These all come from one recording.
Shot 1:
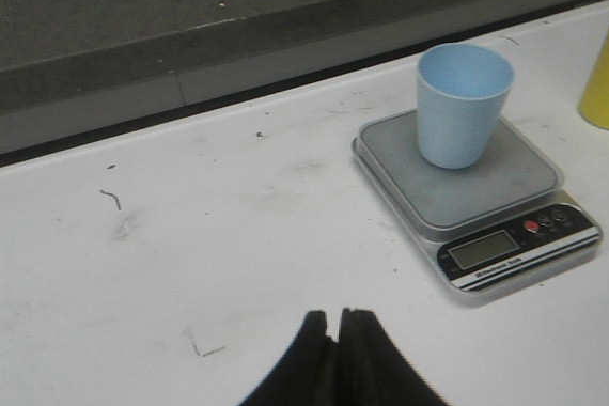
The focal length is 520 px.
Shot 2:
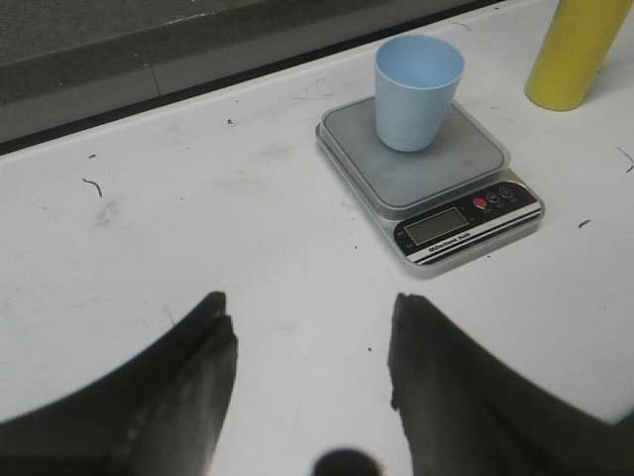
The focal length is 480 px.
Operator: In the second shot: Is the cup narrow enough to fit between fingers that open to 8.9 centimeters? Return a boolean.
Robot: true
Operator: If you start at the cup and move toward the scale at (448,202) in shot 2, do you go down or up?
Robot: down
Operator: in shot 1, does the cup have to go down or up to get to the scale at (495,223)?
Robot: down
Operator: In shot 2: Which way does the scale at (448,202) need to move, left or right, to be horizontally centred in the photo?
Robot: left
